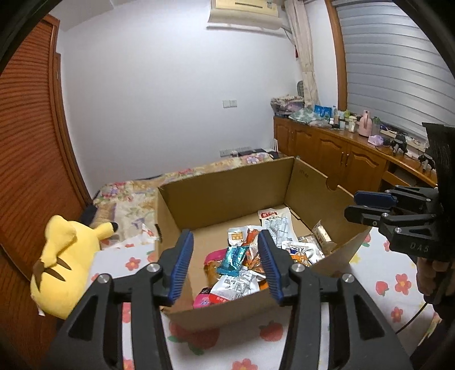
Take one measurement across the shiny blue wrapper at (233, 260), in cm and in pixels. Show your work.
Actual size ~ 2.8 cm
Edge pixels: (224, 257), (242, 263)
Size in pixels = sqrt((242 - 224)**2 + (263 - 257)**2) = 19 px
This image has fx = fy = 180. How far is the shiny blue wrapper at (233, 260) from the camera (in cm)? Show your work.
Distance = focal length * actual size / size in pixels = 180 * 2.8 / 19 = 26.5 cm
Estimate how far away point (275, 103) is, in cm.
190.5
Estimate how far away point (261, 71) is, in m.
1.760
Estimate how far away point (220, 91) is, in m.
1.764
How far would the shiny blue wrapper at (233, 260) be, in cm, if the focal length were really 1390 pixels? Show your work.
Distance = focal length * actual size / size in pixels = 1390 * 2.8 / 19 = 204.8 cm
